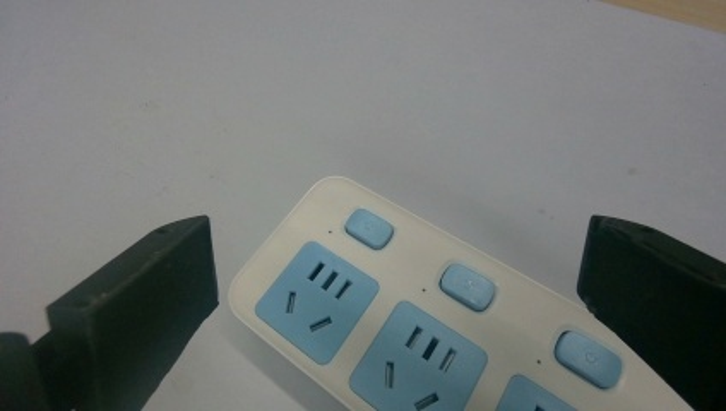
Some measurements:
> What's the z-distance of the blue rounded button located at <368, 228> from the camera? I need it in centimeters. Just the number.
14.3
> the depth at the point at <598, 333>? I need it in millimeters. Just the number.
120
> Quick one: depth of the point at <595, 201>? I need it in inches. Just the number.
6.9
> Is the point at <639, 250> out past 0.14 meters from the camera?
No
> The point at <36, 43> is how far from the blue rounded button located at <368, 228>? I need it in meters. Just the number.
0.316
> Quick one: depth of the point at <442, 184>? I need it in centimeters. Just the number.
18.6
